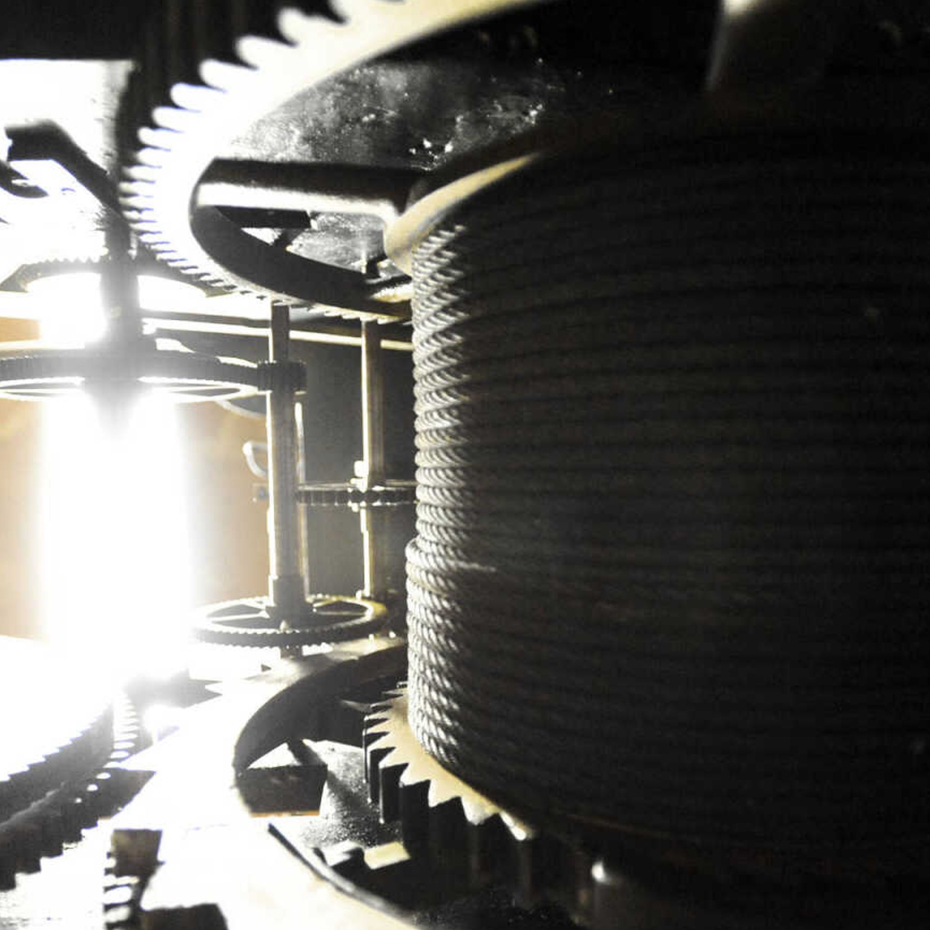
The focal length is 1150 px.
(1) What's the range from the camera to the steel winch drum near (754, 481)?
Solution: 0.389 m
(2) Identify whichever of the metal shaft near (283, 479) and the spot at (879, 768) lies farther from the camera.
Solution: the metal shaft near (283, 479)
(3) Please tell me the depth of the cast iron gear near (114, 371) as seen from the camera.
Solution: 0.642 m
